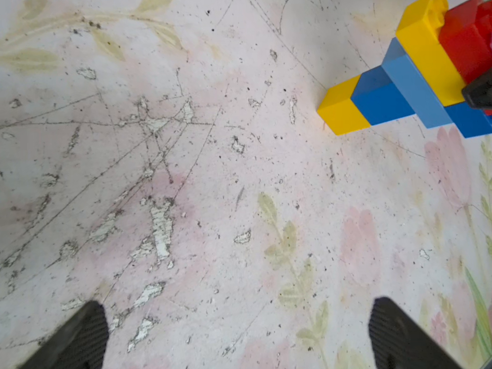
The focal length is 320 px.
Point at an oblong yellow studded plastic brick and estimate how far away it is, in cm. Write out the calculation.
Position in the image: (422, 22)
Endpoints: (418, 0), (438, 99)
Span in the image = sqrt((438 - 418)**2 + (99 - 0)**2) = 101 px
Real span ~ 6.4 cm
Depth = focal length * real span / span in the image = 320 * 6.4 / 101 = 20.3 cm
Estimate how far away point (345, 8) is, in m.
0.35
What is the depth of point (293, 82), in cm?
28.4
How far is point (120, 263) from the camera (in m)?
0.18
